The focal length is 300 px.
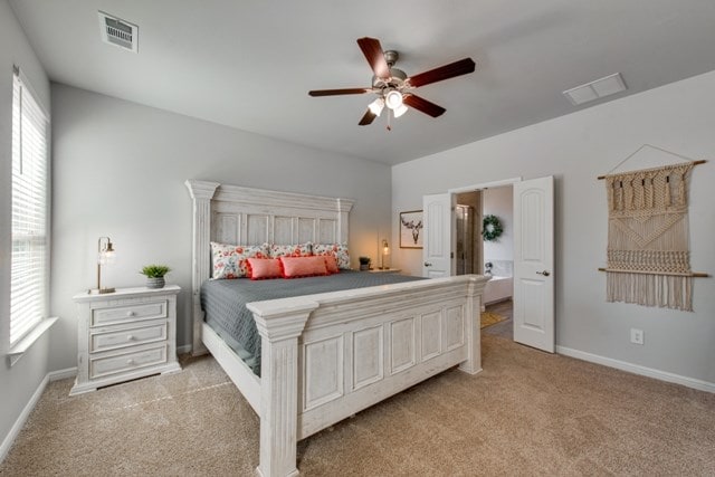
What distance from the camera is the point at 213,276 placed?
3.19 m

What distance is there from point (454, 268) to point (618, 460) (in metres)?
2.79

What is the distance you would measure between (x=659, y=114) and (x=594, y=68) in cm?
90

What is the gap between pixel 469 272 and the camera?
217 inches

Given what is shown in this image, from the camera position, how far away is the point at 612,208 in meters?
2.87

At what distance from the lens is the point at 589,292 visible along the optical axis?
3055mm

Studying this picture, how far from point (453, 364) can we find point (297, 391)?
1507mm

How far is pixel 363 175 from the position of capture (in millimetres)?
4855

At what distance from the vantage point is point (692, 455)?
5.50 feet

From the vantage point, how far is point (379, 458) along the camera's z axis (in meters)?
1.63

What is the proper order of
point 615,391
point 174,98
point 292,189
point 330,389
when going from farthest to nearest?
point 292,189, point 174,98, point 615,391, point 330,389

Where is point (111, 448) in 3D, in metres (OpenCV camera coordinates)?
(-1.42, 1.21, 1.71)

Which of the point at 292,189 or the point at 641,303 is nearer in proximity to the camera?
the point at 641,303

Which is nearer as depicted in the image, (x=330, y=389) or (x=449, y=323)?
(x=330, y=389)

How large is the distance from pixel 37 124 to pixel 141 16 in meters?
1.34

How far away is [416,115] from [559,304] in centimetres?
260

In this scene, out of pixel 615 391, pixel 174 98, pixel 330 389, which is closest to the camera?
pixel 330 389

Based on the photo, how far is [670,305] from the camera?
2.57 m

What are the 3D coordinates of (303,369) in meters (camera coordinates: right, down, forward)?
(-0.29, 0.70, 1.60)

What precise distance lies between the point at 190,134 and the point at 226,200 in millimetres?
788

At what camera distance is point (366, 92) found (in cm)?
208

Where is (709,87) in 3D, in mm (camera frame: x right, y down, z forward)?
(2862, -1225, 2408)

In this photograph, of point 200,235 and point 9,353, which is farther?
point 200,235
